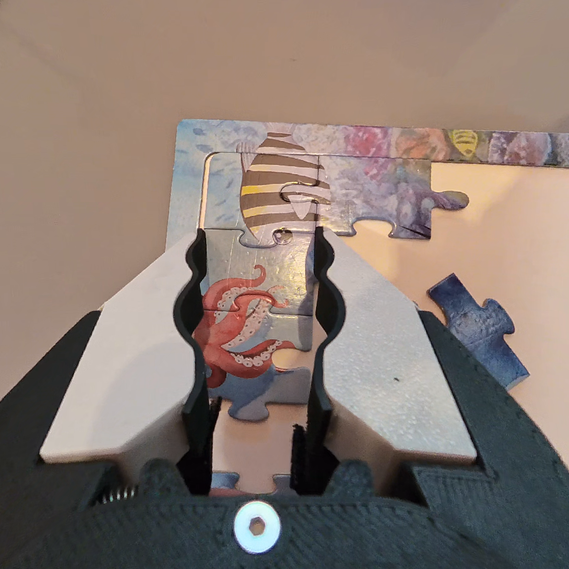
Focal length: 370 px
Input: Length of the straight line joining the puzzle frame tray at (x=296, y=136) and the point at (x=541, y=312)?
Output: 0.122 m
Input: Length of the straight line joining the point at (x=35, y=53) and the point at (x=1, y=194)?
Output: 0.069 m
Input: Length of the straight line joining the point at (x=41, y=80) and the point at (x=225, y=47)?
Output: 0.086 m
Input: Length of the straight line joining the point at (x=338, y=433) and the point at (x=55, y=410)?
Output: 0.053 m
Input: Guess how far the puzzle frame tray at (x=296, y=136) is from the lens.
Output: 0.159 m
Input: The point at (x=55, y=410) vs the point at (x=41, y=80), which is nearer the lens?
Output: the point at (x=55, y=410)
